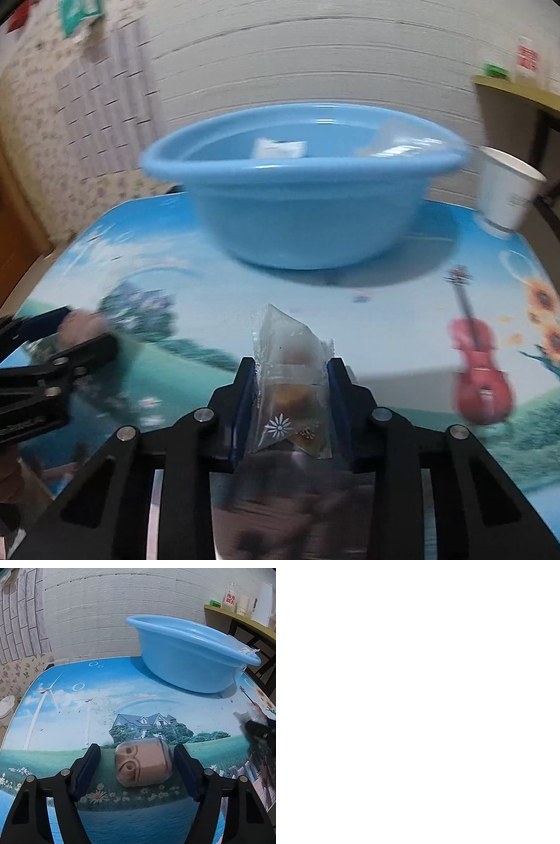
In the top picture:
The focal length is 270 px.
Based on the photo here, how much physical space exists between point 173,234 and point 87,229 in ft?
0.67

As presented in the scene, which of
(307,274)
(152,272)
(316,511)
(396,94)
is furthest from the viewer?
(396,94)

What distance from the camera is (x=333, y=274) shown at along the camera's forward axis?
19.0 cm

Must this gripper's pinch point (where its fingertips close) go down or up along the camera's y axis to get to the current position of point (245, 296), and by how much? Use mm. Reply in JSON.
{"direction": "up", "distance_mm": 33}

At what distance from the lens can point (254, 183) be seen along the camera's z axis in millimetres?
104

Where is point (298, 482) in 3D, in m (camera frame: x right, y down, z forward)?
(0.008, 0.092, 0.094)

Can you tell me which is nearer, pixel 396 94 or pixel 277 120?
pixel 277 120

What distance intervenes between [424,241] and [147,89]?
3.030 feet

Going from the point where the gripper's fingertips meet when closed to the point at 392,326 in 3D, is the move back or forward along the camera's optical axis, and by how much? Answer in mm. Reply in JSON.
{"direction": "forward", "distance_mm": 25}

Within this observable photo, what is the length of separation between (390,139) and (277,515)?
0.742 feet

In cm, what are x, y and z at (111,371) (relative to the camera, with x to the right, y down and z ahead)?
(-11.5, 6.0, 14.5)

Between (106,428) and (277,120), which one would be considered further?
(277,120)

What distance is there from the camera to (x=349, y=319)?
0.16 metres

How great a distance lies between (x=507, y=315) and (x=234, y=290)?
20.9cm

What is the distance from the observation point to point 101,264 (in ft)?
0.80

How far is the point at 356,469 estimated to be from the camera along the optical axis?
0.06m

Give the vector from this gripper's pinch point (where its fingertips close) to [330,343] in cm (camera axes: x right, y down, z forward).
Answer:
(2.3, -0.8, 2.0)

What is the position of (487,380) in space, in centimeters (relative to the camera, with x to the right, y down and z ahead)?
(12.4, 5.8, 11.3)

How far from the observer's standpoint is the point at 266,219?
5.71 inches

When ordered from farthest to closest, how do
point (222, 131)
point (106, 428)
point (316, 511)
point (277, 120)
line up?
point (277, 120) > point (222, 131) > point (106, 428) > point (316, 511)

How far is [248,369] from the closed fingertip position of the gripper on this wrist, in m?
0.03

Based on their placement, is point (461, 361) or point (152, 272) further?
point (152, 272)

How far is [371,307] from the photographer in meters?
0.17

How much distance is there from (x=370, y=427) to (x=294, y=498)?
0.06 metres

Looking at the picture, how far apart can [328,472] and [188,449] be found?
73 millimetres

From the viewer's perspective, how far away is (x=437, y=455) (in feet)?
0.18

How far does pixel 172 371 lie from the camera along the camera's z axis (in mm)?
143
